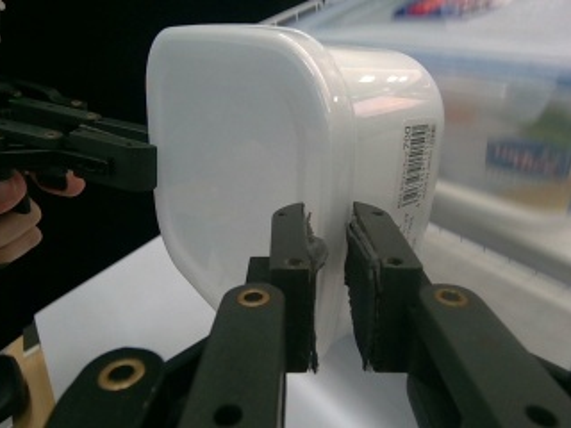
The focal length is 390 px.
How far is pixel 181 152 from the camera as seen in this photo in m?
0.187

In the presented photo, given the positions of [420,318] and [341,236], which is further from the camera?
[341,236]

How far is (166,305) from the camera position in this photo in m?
0.464

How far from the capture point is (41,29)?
878 mm

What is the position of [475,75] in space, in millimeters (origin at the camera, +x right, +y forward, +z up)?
(69, 139, 50)

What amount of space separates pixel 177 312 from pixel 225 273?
295 millimetres

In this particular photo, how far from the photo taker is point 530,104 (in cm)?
12.8

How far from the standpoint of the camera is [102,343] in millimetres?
445

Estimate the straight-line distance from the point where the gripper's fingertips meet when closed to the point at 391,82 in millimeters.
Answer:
58

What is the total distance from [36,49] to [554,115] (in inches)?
41.70

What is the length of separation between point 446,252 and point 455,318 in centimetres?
36.2

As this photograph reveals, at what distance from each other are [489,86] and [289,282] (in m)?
0.110

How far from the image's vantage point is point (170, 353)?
1.341 ft

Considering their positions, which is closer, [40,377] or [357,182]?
[357,182]

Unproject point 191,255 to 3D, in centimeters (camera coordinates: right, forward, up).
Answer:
(-4.9, 20.3, -2.2)

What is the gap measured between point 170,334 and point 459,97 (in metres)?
0.386

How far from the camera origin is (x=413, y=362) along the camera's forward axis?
0.243 ft

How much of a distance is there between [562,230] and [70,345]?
19.61 inches

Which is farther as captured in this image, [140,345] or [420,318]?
[140,345]

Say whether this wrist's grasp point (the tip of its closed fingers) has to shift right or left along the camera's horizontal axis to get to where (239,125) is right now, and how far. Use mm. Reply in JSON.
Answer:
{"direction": "left", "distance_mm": 29}

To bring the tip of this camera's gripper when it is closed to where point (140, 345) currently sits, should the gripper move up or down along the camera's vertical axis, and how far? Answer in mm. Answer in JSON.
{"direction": "down", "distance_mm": 138}

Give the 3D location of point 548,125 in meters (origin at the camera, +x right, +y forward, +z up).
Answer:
(0.091, 0.131, 0.030)

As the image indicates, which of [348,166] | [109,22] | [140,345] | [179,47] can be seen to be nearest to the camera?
[348,166]

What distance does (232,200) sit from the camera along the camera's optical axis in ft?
0.562

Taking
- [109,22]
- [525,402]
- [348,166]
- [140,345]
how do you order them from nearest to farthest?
[525,402] → [348,166] → [140,345] → [109,22]

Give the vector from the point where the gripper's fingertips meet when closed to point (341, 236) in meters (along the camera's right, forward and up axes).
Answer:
(0.006, 0.008, 0.000)

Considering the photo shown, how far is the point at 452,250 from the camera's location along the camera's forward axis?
1.299ft
